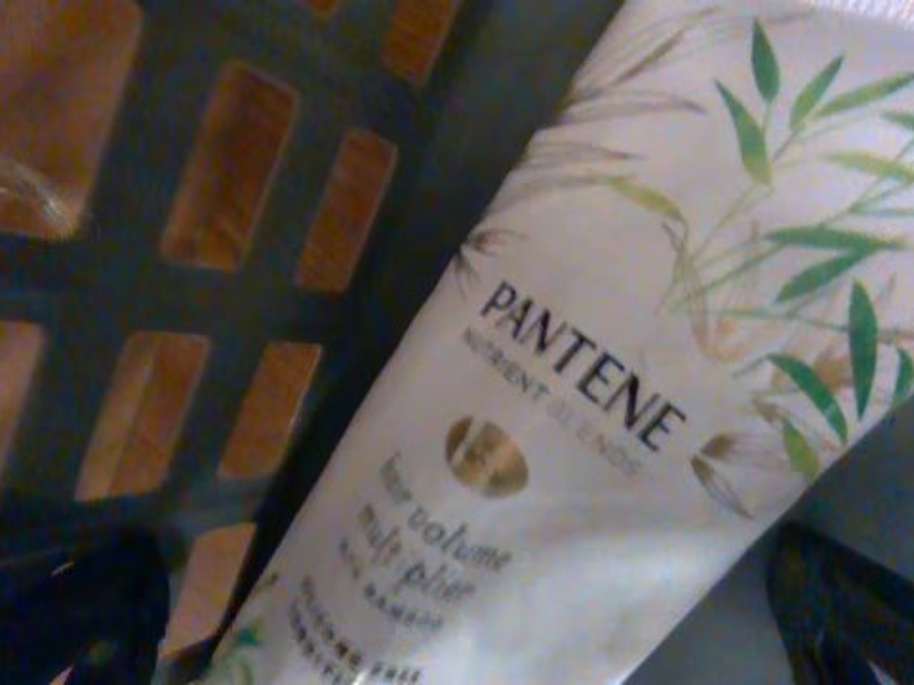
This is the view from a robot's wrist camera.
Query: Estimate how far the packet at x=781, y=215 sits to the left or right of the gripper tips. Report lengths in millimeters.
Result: 38 millimeters right
